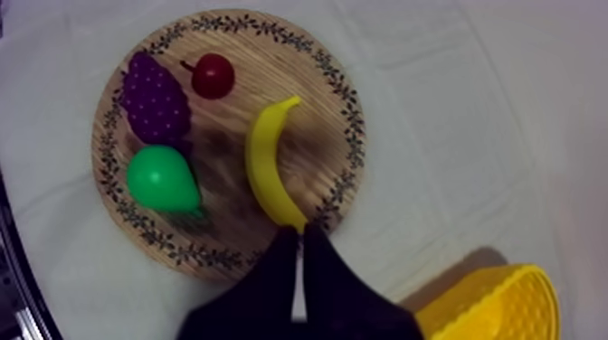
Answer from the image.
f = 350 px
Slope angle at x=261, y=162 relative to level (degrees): 5
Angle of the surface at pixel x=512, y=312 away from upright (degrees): 14
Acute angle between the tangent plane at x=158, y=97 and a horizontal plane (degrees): 14
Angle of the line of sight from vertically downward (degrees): 13
